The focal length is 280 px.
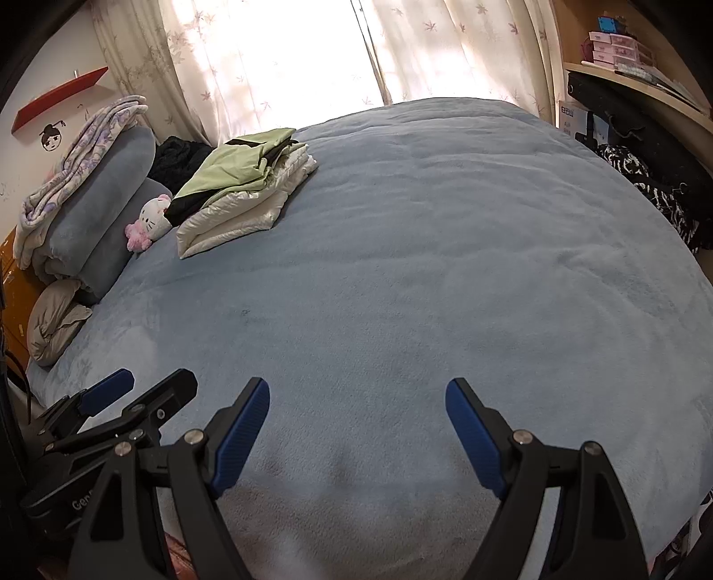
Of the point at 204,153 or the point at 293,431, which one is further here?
the point at 204,153

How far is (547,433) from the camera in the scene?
0.453ft

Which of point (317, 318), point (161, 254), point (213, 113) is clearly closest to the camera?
point (317, 318)

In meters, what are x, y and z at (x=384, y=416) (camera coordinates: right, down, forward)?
(0.022, 0.079, 0.187)

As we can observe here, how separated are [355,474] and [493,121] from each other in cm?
89.5

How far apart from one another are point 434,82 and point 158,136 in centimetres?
151.7

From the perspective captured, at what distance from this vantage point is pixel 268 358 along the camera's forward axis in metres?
0.255

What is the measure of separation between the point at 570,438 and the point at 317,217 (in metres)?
0.427

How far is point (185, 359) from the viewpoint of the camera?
0.961 feet

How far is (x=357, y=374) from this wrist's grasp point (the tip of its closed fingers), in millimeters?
90

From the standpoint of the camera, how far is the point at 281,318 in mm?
288

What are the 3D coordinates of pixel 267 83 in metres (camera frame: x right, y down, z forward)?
(-0.422, -1.078, 0.947)

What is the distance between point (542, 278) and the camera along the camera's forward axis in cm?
22.4

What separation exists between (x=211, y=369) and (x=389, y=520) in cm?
23.3

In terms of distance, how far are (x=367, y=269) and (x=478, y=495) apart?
24.2cm

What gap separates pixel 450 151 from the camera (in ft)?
1.651

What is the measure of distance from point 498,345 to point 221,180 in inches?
19.64

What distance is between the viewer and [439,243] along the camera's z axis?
298mm

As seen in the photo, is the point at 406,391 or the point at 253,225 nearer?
the point at 406,391

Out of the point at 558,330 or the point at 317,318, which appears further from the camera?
the point at 317,318

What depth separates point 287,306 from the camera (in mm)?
300

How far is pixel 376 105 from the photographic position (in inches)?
40.91

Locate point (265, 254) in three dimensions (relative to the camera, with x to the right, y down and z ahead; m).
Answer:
(-0.132, -0.077, 0.390)

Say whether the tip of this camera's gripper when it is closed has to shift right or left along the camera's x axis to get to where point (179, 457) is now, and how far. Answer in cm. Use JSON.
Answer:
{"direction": "left", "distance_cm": 5.4}

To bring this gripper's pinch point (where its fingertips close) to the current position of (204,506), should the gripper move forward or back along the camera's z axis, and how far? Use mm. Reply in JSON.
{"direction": "back", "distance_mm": 83}

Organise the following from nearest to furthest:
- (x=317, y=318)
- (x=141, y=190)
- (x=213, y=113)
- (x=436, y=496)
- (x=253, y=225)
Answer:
(x=436, y=496), (x=317, y=318), (x=253, y=225), (x=141, y=190), (x=213, y=113)

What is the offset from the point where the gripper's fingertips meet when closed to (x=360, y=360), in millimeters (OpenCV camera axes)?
(4, 8, 96)
